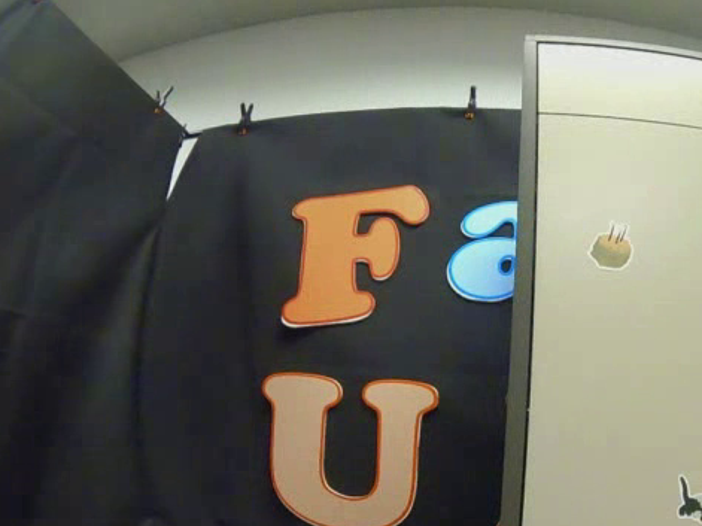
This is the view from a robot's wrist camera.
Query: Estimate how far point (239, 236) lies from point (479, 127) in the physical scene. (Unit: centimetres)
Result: 57.4 cm.
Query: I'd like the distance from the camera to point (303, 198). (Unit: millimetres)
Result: 1021 mm.
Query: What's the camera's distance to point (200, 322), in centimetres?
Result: 95.3 cm.
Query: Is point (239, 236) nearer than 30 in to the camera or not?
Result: Nope.
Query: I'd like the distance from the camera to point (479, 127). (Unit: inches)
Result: 39.0 in.
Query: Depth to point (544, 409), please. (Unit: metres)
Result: 0.333 m.
